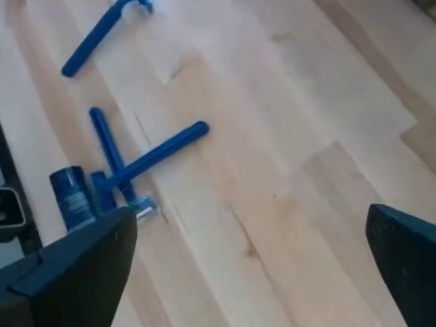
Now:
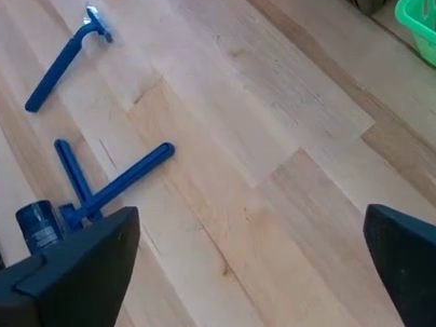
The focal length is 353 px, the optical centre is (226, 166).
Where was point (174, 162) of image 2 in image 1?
[207, 141]
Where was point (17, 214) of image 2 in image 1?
[51, 176]
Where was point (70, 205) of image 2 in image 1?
[102, 173]
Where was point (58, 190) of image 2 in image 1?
[91, 157]
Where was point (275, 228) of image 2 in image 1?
[303, 216]
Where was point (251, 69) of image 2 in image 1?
[294, 55]
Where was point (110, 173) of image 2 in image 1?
[143, 145]
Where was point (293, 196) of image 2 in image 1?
[324, 188]
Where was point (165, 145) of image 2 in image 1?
[200, 123]
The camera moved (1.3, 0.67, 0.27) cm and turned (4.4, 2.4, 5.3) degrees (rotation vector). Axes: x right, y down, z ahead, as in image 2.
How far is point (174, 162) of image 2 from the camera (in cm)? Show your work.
In image 1: (207, 141)
Lens distortion: small
Corrected for the turn = (207, 141) rotated by (-4.4, -2.4, -5.3) degrees = (191, 171)
Parallax in x = 191 - 174 = 17 px
Pixels from centre = 191 - 226 = -35 px
Depth = (focal length * move right - pixels from centre * move ahead) / parallax = (353 * 1.3 - (-35) * 0.27) / 17 = (458.9 - (-9.45)) / 17 = 468.35 / 17 = 27.6 cm
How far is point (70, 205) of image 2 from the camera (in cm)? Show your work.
In image 1: (102, 173)
Lens distortion: small
Corrected for the turn = (102, 173) rotated by (-4.4, -2.4, -5.3) degrees = (87, 213)
Parallax in x = 87 - 70 = 17 px
Pixels from centre = 87 - 226 = -139 px
Depth = (focal length * move right - pixels from centre * move ahead) / parallax = (353 * 1.3 - (-139) * 0.27) / 17 = (458.9 - (-37.53)) / 17 = 496.43 / 17 = 29.2 cm
